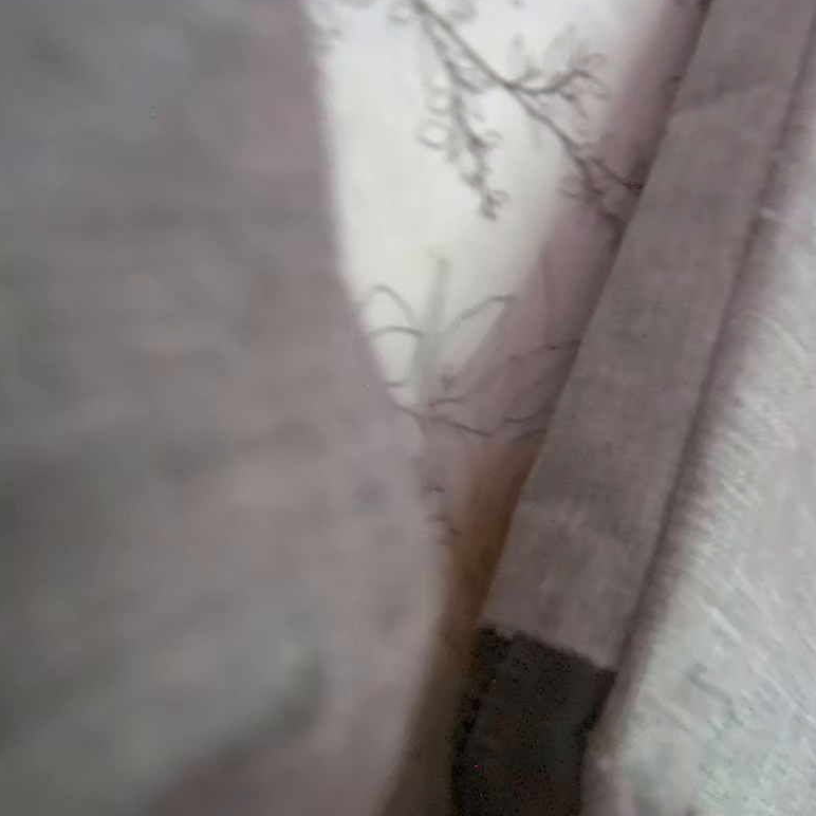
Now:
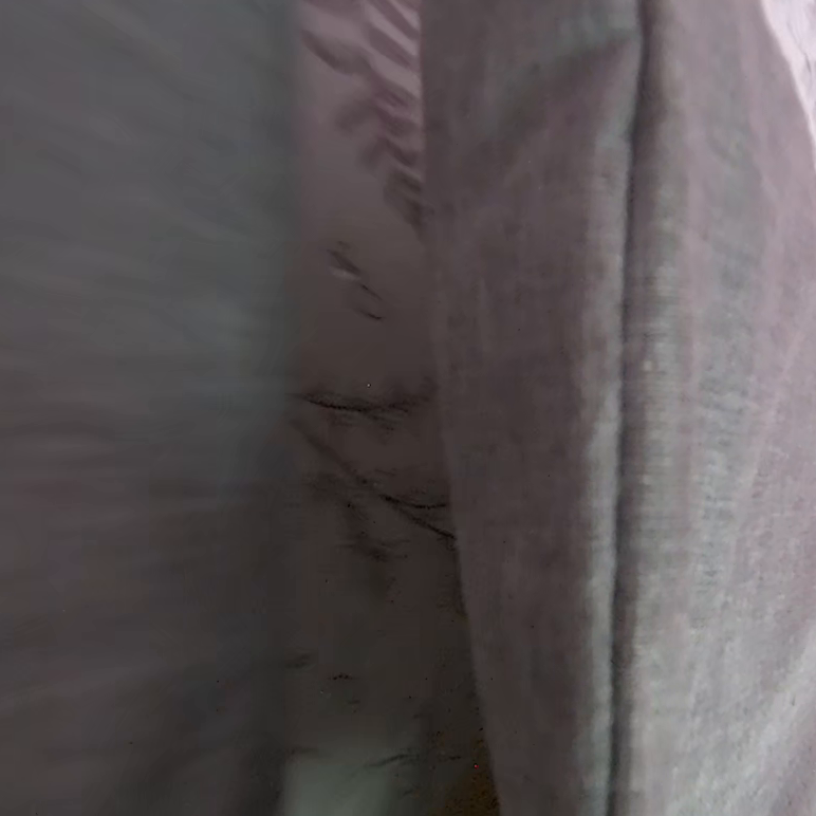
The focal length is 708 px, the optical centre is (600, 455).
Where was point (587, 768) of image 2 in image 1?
moved
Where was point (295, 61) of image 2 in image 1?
out of view
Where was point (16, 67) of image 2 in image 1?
out of view
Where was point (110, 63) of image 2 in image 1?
out of view
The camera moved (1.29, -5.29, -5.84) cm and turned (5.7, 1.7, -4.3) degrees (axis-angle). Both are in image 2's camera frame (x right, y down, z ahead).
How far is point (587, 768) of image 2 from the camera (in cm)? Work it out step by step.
Match in image 1: it moved, so can't triangulate
Estimated depth ≈ 6.6 cm
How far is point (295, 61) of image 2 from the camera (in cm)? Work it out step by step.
Match in image 1: out of view, so can't triangulate
Estimated depth ≈ 9.3 cm
